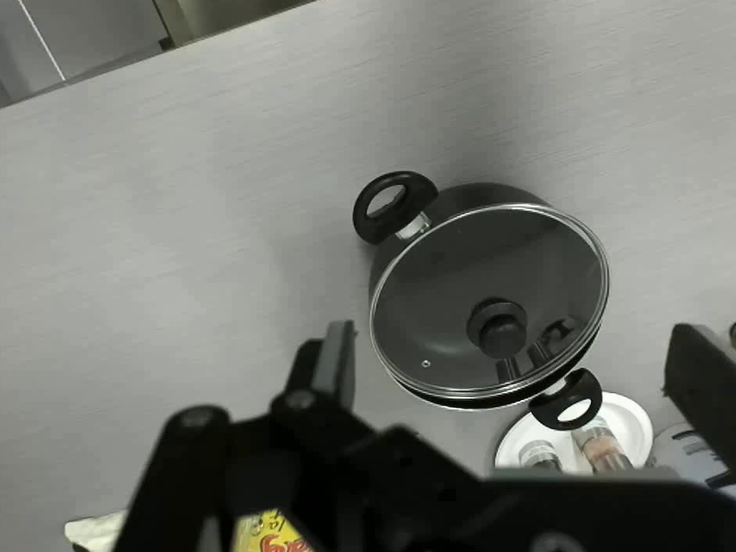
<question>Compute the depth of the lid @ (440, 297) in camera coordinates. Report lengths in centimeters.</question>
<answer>Around 57.1 centimeters.</answer>
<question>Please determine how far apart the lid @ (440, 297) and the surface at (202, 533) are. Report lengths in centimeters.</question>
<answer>Around 49.7 centimeters.</answer>
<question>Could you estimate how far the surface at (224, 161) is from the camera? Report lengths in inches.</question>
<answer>Around 23.7 inches.</answer>
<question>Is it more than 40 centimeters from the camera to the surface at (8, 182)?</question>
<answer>Yes.</answer>
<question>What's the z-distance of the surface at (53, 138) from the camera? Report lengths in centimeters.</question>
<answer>Around 58.4 centimeters.</answer>
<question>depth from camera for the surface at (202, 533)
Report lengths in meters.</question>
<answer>Around 0.084 meters.</answer>
